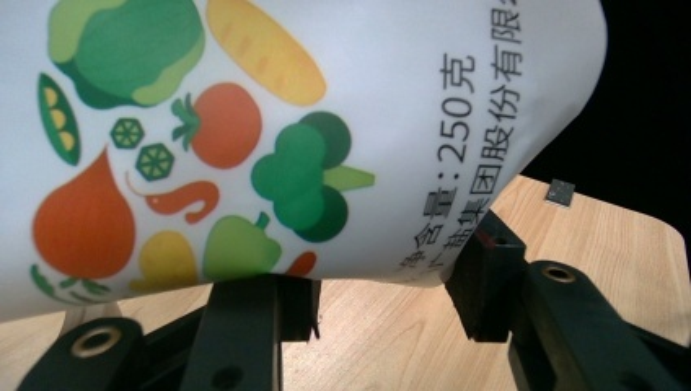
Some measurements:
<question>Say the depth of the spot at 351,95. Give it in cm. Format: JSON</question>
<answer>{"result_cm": 5.4}</answer>
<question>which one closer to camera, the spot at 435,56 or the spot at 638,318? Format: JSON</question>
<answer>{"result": "spot at 435,56"}</answer>
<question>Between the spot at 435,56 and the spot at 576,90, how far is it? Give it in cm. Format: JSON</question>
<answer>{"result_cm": 2.8}</answer>
